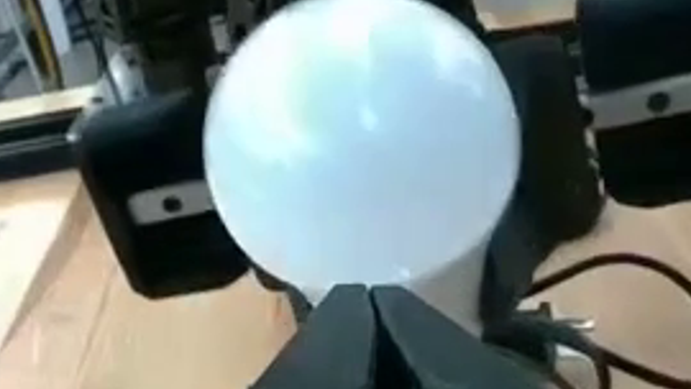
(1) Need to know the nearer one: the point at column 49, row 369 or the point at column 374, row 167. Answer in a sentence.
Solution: Pretty sure it's the point at column 374, row 167.
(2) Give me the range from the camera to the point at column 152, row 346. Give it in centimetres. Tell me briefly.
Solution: Close to 37.7 cm.
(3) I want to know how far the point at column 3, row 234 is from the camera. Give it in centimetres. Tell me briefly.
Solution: 50.0 cm from the camera.
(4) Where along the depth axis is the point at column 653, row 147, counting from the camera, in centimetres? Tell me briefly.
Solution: Depth: 22.7 cm.
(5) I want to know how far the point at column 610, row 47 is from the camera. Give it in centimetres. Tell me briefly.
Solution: Looks like 21.5 cm.
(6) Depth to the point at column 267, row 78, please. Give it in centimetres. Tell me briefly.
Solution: Around 13.5 cm.
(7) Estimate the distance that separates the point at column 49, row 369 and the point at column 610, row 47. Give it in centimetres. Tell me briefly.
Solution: About 28.2 cm, straight-line.
